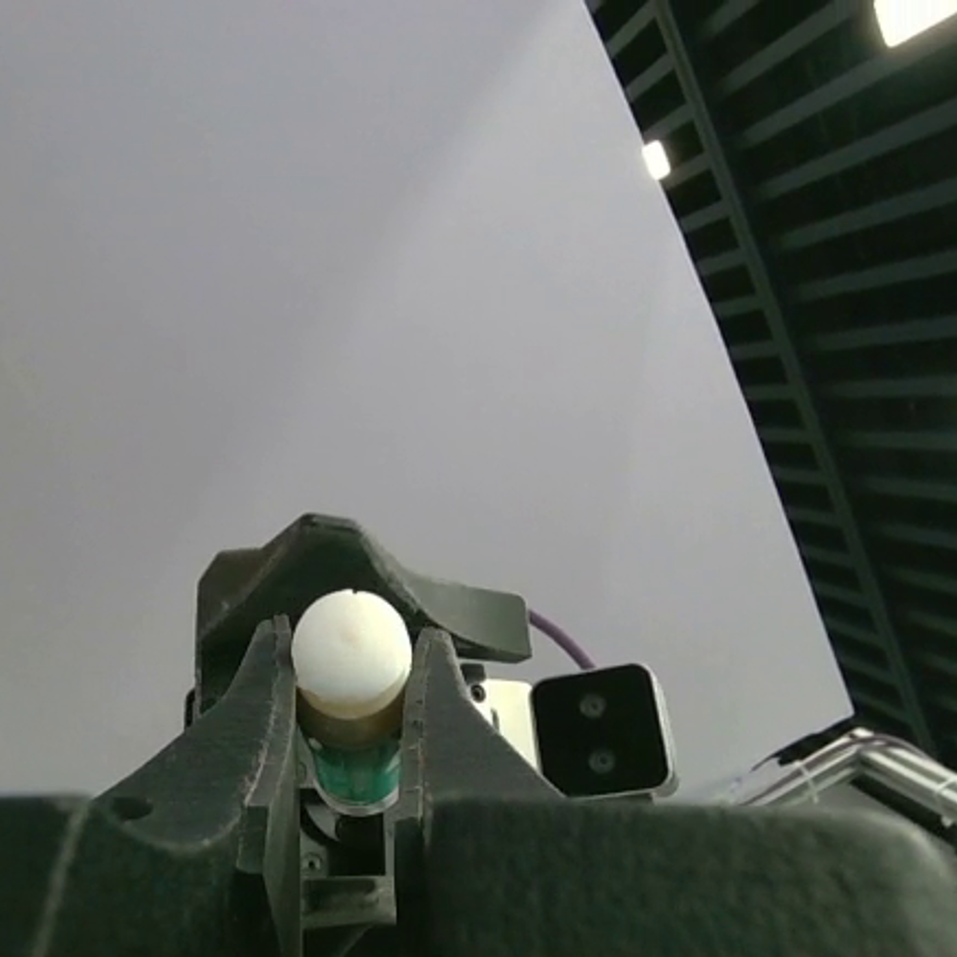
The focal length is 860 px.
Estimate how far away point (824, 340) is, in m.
2.49
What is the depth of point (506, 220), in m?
0.81
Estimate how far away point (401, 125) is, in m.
0.78
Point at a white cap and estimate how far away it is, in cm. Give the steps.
Pixel: (349, 647)
Endpoints: (351, 592), (351, 717)
Size in the image = 717 − 592 = 125 px
True size ≈ 1.9 cm
Distance = focal length × true size / size in the image = 860 × 1.9 / 125 = 13.1 cm
